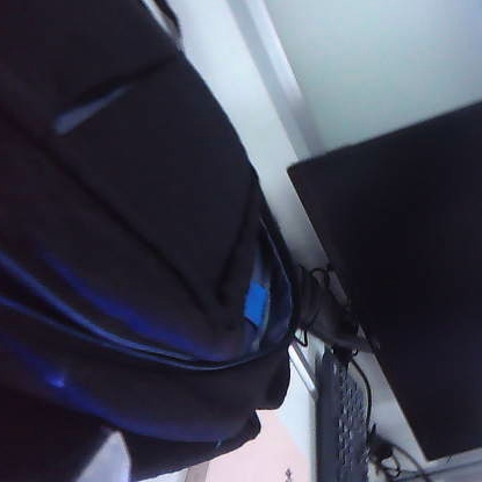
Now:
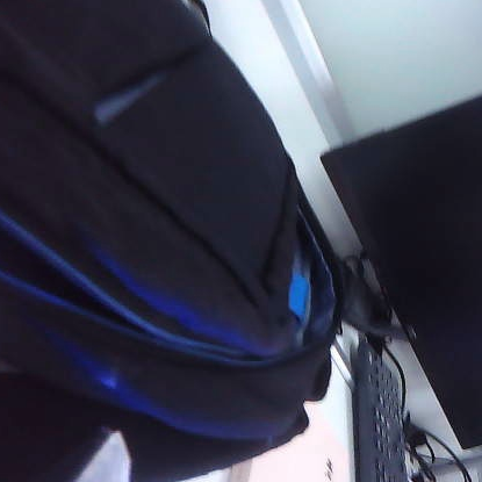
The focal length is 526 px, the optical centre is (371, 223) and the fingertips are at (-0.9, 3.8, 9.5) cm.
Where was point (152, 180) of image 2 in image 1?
[106, 189]
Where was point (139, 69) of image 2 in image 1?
[104, 80]
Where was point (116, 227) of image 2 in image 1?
[67, 233]
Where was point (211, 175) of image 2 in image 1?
[170, 184]
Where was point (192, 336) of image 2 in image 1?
[138, 339]
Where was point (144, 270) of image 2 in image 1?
[92, 274]
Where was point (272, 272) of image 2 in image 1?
[228, 281]
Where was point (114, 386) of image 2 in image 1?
[62, 386]
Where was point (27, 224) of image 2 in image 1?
out of view
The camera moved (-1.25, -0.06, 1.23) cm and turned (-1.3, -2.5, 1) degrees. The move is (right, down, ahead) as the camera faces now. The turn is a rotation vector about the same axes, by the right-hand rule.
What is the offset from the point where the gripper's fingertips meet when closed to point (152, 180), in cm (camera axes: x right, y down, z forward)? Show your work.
Same point in image 1: (106, 189)
Lens distortion: small
Corrected for the turn = (106, 189) rotated by (1.3, 2.5, -1) degrees = (133, 182)
Disparity in x = 133 - 152 = -19 px
Pixels from centre = 133 - 371 = -238 px
Depth = (focal length * move right - pixels from centre * move ahead) / disparity = (526 * (-1.25) - (-238) * 1.23) / (-19) = (-657.5 - (-292.74)) / (-19) = -364.76 / (-19) = 19.2 cm
Right of the camera = (x - centre x) * depth / focal length = (152 - 371) * 19.2 / 526 = -8.0 cm
Down from the camera = (y - centre y) * depth / focal length = (180 - 223) * 19.2 / 526 = -1.6 cm
Offset = (right, down, depth) - fingertips = (-8.0, -1.6, 19.2) - (-0.9, 3.8, 9.5) = (-7.1, -5.4, 9.7) cm
Would closing now pinch that exact spot? no
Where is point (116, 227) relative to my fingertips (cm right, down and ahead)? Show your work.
Same point in image 1: (67, 233)
Lens distortion: small
Corrected for the turn = (67, 233) rotated by (1.3, 2.5, -1) degrees = (97, 226)
Disparity in x = 97 - 116 = -19 px
Pixels from centre = 97 - 371 = -274 px
Depth = (focal length * move right - pixels from centre * move ahead) / disparity = (526 * (-1.25) - (-274) * 1.23) / (-19) = (-657.5 - (-337.02)) / (-19) = -320.48 / (-19) = 16.9 cm
Right of the camera = (x - centre x) * depth / focal length = (116 - 371) * 16.9 / 526 = -8.2 cm
Down from the camera = (y - centre y) * depth / focal length = (227 - 223) * 16.9 / 526 = 0.1 cm
Offset = (right, down, depth) - fingertips = (-8.2, 0.1, 16.9) - (-0.9, 3.8, 9.5) = (-7.3, -3.7, 7.4) cm
Would closing now pinch that exact spot? no
